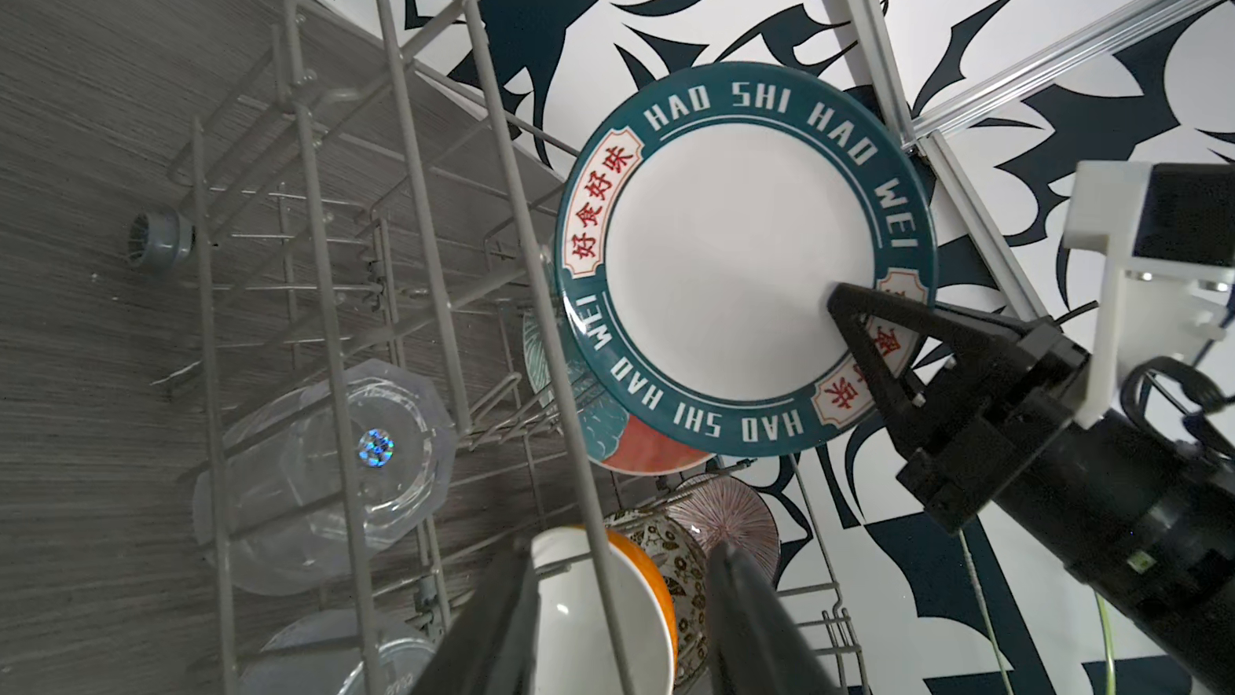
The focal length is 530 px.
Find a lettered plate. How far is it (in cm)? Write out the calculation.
Location: (742, 196)
Endpoints: (647, 424), (831, 87)
Size in pixels = √((831 − 647)² + (424 − 87)²) = 384 px
Physical size ≈ 19.8 cm
Depth = focal length × physical size ÷ size in pixels = 530 × 19.8 ÷ 384 = 27.3 cm
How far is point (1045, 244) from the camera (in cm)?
69.9
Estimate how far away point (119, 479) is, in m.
0.239
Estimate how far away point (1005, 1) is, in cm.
66.6
